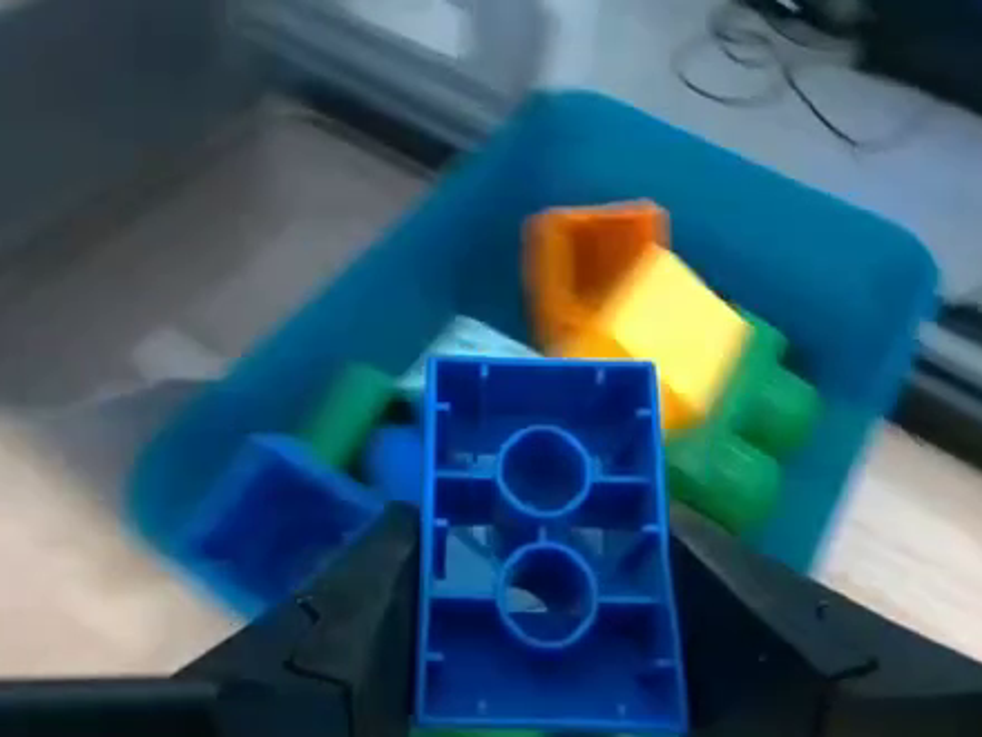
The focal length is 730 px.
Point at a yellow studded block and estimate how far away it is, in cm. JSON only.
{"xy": [666, 322], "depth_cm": 17.5}
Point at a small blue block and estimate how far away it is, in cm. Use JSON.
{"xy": [552, 655], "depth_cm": 8.8}
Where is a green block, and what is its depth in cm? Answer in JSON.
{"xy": [349, 412], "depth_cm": 18.0}
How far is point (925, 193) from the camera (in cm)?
162.5
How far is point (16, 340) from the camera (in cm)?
24.5
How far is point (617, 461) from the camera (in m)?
0.104
